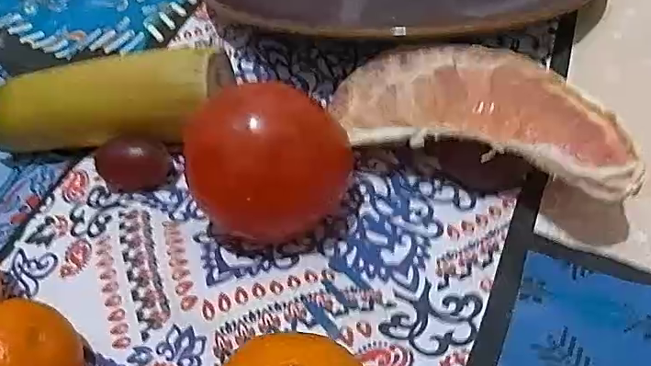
[request] Horizontal direction for moving the long yellow-green fruit at (75, 106) to the red tomato at (269, 164)? (left/right)
[reply] Right.
[request] Does the red tomato at (269, 164) have a width below 5.8 centimetres? Yes or no?
[reply] Yes.
[request] To head to the long yellow-green fruit at (75, 106), should the red tomato at (269, 164) move down or up in the image?
[reply] Up.
